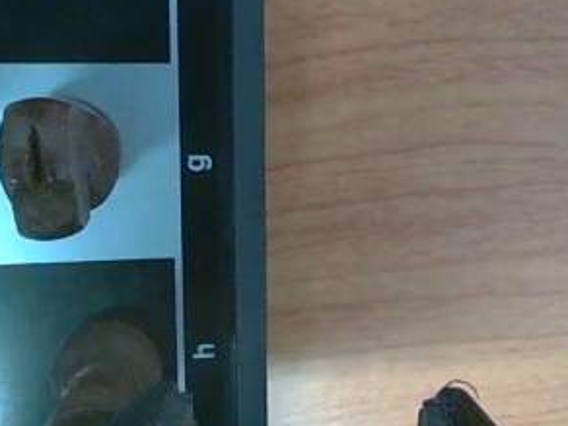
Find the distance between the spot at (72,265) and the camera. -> 125 mm.
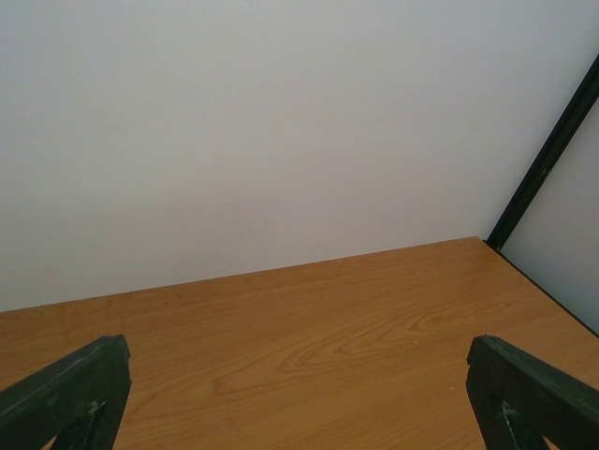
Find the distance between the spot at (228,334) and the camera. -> 548 mm.
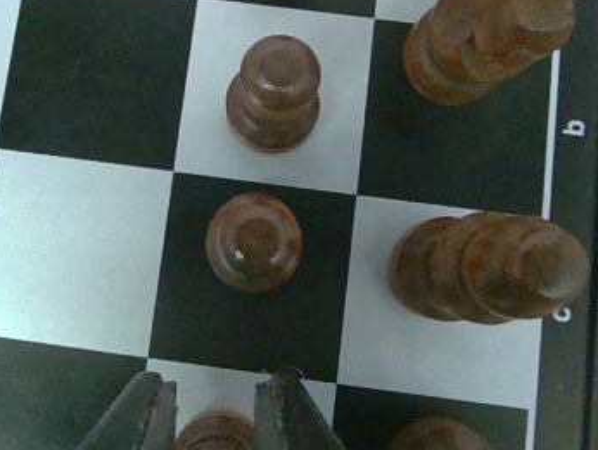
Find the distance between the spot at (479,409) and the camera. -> 119 mm.
